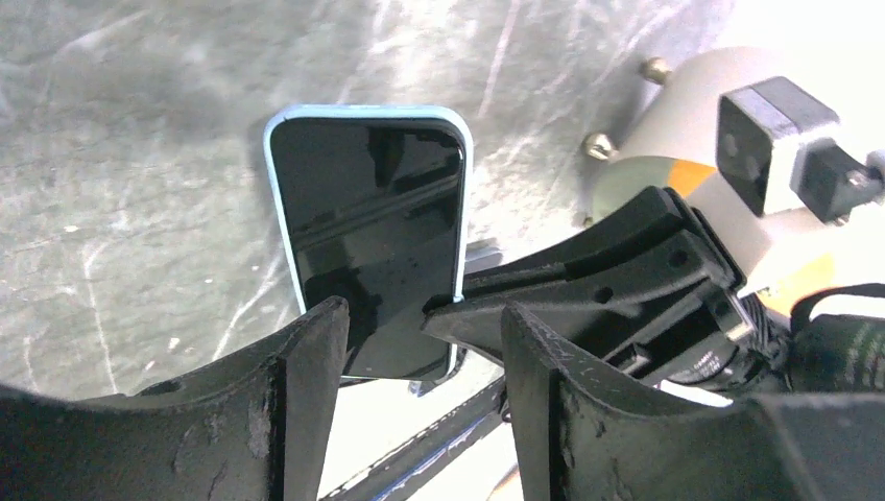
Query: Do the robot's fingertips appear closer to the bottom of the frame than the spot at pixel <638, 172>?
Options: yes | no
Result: yes
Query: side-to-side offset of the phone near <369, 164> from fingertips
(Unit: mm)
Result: left 20 mm
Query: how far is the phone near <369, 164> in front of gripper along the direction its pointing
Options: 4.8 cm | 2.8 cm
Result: 4.8 cm
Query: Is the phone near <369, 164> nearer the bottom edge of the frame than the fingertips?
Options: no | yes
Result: no
